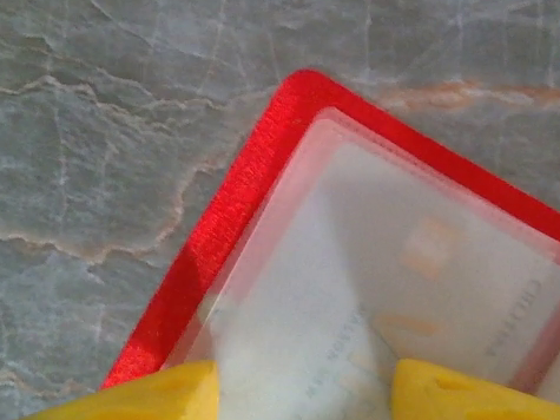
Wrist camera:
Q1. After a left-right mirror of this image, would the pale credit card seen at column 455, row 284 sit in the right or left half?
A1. Left.

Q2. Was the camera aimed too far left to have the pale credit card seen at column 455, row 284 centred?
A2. Yes.

